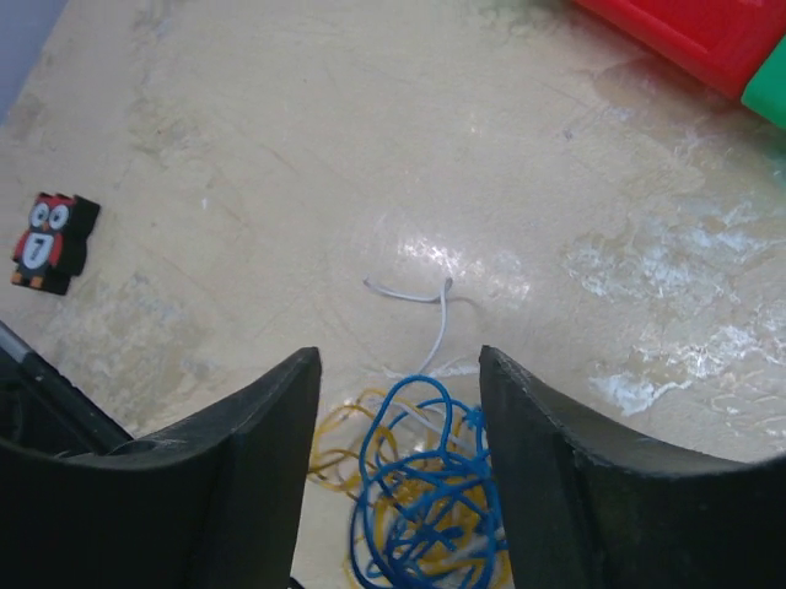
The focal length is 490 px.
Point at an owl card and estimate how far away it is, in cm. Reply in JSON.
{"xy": [50, 254], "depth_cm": 32.2}
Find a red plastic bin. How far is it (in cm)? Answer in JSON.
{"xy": [719, 39], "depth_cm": 16.4}
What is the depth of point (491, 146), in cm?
23.1
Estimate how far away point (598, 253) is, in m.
0.200
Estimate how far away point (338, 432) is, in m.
0.228
